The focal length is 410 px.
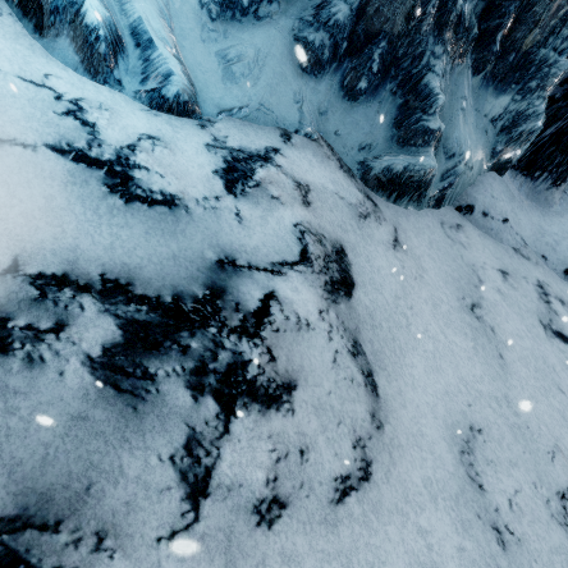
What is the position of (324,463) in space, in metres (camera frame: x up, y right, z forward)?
(-1.61, 0.35, 3.62)

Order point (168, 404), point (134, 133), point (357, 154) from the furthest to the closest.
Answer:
point (357, 154) → point (134, 133) → point (168, 404)

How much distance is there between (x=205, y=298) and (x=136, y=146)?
2.14 metres

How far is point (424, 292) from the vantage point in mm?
6480

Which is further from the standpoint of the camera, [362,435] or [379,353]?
[379,353]

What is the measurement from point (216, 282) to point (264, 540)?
2313 mm

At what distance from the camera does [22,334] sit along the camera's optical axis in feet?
9.99

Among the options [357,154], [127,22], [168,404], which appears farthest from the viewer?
[357,154]

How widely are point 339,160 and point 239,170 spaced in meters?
2.37

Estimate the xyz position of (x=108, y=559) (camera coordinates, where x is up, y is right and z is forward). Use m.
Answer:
(-1.72, -1.10, 2.44)

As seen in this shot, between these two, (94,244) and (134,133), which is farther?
(134,133)

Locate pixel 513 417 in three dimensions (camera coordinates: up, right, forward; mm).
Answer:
(-1876, 3178, 5794)

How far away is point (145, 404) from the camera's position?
3090 mm

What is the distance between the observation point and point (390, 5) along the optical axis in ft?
22.9

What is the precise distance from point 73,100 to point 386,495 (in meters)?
5.45

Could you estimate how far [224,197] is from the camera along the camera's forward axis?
493 centimetres

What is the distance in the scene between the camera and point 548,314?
8.21 metres

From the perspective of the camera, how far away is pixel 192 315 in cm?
372

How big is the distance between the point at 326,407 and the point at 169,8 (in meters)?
5.95

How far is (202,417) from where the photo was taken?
321 cm

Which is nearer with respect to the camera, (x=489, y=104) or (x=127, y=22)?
(x=127, y=22)

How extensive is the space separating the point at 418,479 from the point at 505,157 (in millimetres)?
7945

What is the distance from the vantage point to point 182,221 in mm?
4462
